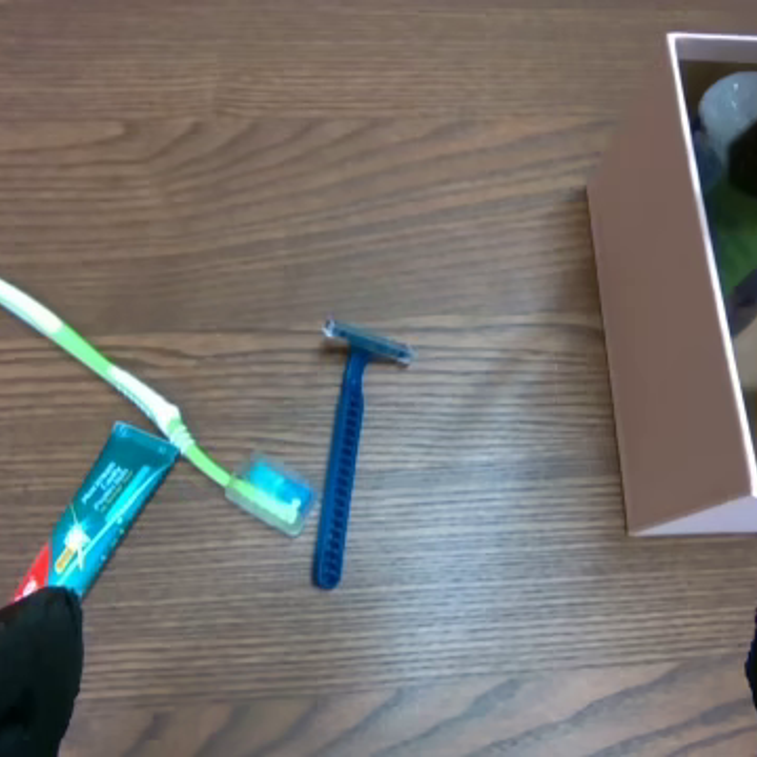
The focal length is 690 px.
[INFO] distance, fingertips to the toothpaste tube near (135, 461): 223mm.
